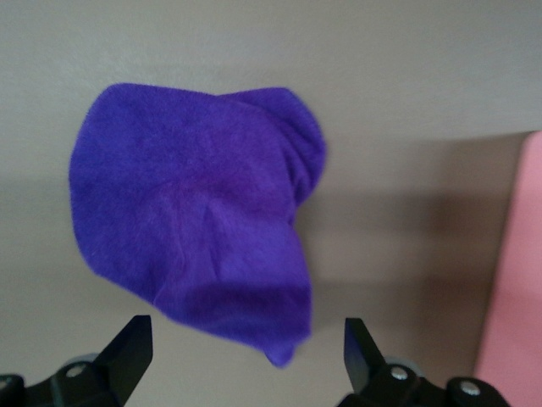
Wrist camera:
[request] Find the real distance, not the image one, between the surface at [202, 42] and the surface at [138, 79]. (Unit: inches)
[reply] 2.1in
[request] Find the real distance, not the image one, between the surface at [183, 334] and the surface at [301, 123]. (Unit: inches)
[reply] 7.6in
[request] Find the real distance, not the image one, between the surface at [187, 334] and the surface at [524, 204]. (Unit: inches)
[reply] 10.9in
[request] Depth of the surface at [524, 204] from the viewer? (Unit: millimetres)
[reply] 235mm
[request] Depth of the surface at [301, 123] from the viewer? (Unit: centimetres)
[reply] 22.8cm
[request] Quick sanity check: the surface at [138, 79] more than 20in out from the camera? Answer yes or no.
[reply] No
